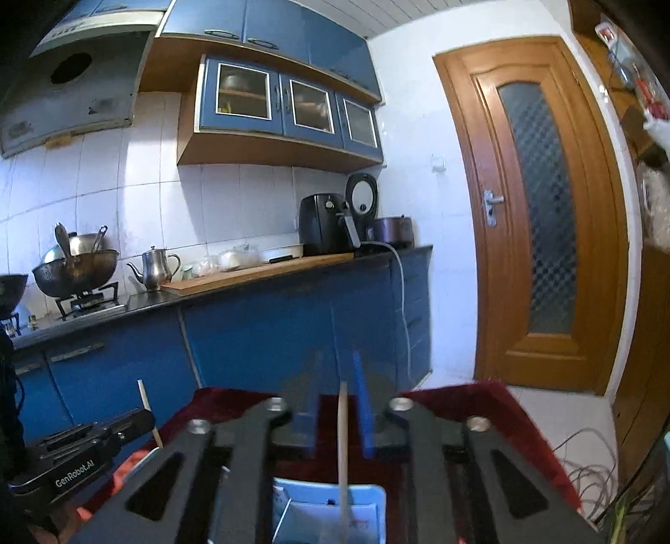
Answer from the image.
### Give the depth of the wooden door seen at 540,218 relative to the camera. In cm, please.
87.4 centimeters

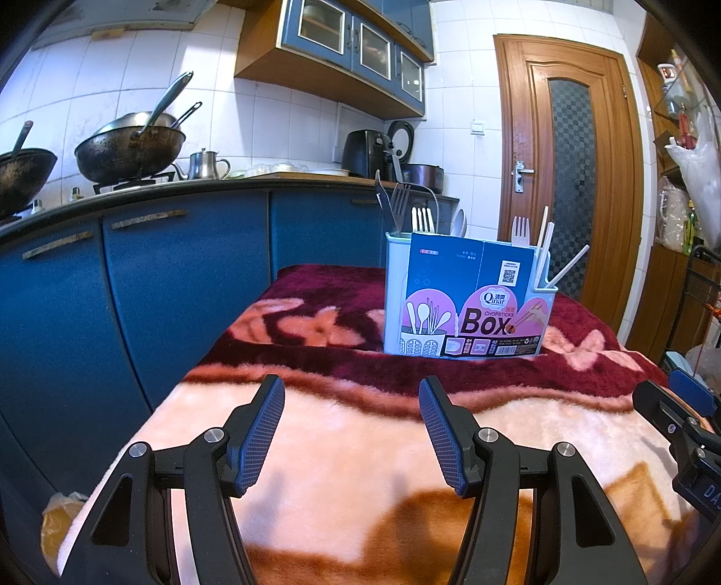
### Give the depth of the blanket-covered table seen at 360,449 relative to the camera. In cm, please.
15.9 centimeters

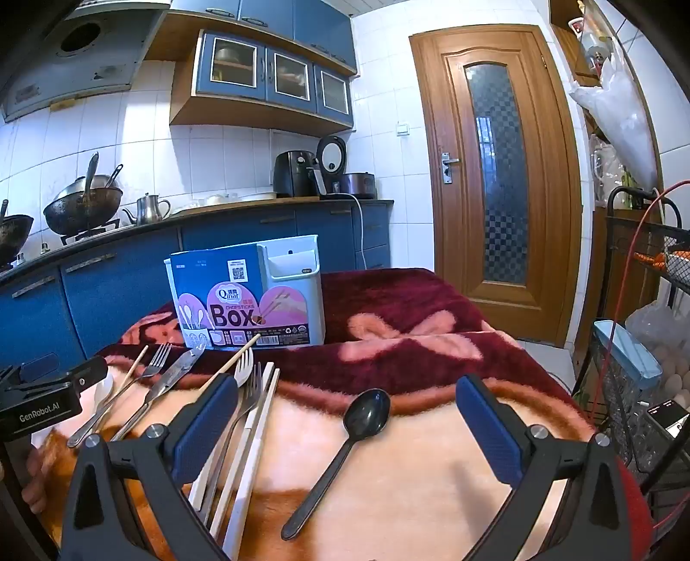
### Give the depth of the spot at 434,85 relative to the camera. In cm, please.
107.7 centimeters

